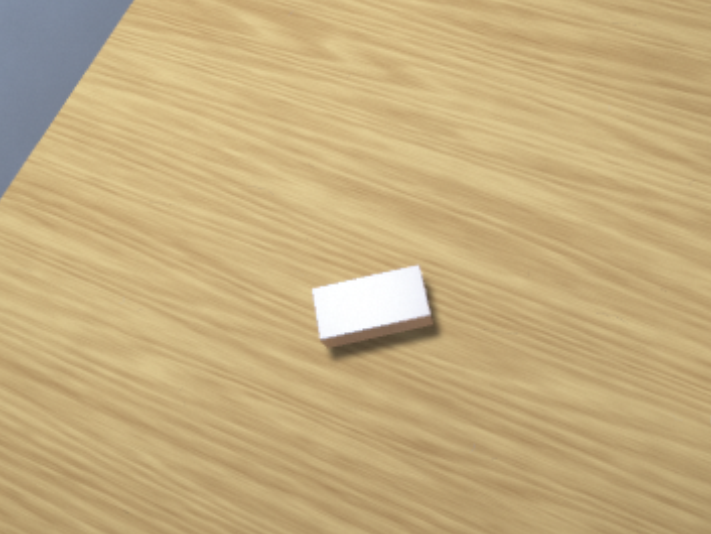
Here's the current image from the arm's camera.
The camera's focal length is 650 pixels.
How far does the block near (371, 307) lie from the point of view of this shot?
329mm
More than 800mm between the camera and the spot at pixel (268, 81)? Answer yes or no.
no
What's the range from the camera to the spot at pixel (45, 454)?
351mm
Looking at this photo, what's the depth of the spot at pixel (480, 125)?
376mm
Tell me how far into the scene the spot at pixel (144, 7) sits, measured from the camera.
456mm
